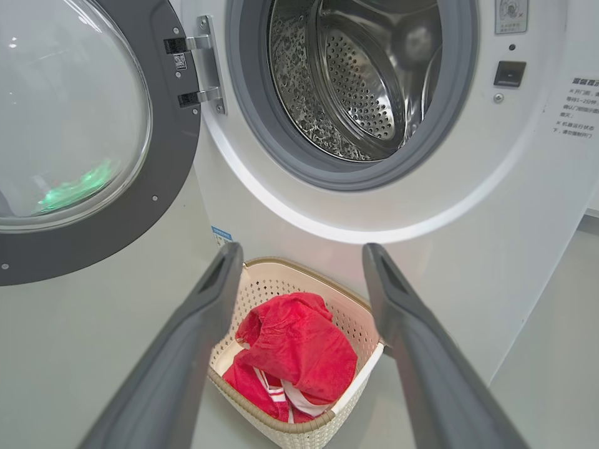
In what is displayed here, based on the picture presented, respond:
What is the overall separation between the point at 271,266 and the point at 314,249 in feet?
0.330

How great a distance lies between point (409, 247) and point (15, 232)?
1.611 feet

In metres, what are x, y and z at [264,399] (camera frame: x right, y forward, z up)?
(-0.049, 0.401, -0.243)

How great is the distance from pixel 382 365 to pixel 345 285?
174mm

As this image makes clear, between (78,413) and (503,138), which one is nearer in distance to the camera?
(503,138)

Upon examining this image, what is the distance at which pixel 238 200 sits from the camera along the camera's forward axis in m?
0.568

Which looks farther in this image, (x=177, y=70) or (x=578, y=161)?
(x=177, y=70)

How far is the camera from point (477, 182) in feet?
1.122

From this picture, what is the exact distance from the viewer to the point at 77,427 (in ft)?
1.510

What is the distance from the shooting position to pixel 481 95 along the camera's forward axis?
310 mm

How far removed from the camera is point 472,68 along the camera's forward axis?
30.5cm

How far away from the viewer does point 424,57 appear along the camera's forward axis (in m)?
0.703

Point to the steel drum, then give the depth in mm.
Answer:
(360,93), 793 mm

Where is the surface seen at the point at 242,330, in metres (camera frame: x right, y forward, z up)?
(-0.088, 0.453, -0.163)

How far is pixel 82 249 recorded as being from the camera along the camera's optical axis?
0.406 meters

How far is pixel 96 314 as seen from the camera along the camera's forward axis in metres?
0.682

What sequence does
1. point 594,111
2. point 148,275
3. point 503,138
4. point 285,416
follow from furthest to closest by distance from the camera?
point 148,275 > point 285,416 > point 503,138 > point 594,111

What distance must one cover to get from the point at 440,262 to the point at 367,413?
0.900 feet
